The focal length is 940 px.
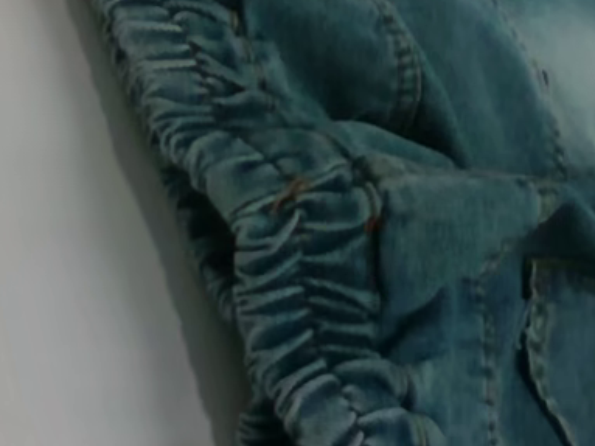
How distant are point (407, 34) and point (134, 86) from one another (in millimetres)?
108

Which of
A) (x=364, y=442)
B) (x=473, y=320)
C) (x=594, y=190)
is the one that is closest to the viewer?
(x=364, y=442)

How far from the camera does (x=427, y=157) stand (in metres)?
0.312

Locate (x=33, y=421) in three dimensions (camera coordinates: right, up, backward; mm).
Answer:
(-59, -45, -215)

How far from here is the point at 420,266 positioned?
0.889 feet

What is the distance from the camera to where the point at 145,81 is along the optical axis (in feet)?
0.839

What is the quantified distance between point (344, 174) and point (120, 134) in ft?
0.211

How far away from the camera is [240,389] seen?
259 mm

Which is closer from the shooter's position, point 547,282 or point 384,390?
point 384,390

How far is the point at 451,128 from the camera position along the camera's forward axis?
325 millimetres

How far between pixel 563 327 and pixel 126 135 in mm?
170

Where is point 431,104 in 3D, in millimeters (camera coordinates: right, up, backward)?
(45, 40, -321)

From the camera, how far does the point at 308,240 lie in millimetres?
249

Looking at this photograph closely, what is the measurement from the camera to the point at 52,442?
216 millimetres

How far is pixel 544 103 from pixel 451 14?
0.234 feet

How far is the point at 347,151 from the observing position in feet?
0.874

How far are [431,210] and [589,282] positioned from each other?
0.105 meters

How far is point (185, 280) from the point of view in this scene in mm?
261

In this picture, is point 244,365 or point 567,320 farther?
point 567,320

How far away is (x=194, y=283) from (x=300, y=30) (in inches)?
3.60

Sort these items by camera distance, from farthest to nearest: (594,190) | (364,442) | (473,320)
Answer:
(594,190) > (473,320) > (364,442)

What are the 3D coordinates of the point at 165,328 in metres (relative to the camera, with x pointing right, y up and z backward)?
(-0.035, -0.028, -0.250)

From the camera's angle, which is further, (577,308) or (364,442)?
(577,308)
